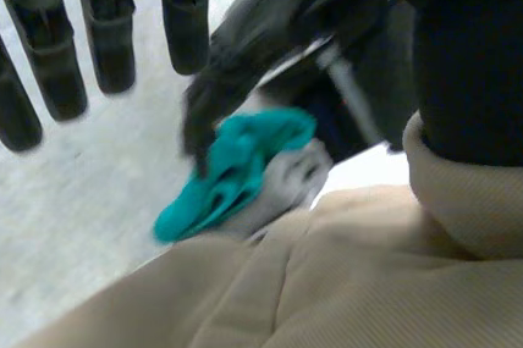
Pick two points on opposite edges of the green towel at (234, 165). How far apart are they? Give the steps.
Real span: about 23.1 cm
Opposite edges: (162, 241), (288, 109)
Span in the image = sqrt((288 - 162)^2 + (241 - 109)^2) = 182 px
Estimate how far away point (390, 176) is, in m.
0.517
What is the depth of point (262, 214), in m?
0.555
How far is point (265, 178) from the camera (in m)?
0.557
